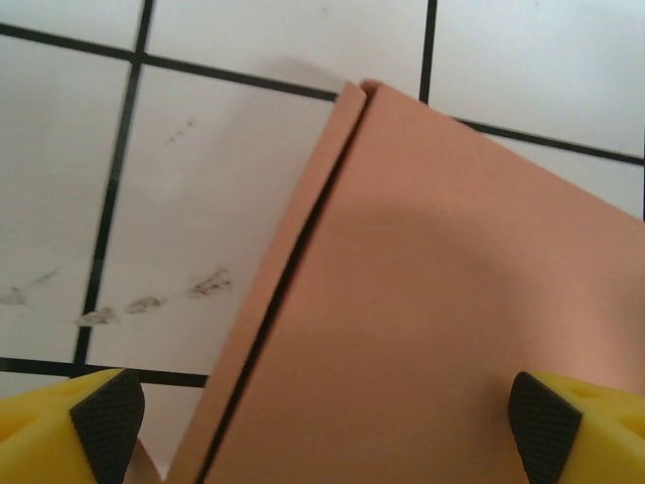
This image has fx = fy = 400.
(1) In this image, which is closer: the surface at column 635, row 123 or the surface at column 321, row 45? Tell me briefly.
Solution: It's the surface at column 321, row 45.
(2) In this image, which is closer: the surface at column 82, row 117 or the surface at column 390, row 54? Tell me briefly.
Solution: It's the surface at column 82, row 117.
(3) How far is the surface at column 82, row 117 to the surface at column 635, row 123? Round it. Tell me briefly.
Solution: approx 21 cm
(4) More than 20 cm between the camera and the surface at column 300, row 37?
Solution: Nope
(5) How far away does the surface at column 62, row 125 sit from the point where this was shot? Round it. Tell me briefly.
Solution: I'd say 12 cm.
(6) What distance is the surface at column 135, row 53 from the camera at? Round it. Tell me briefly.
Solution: The surface at column 135, row 53 sits about 13 cm away.
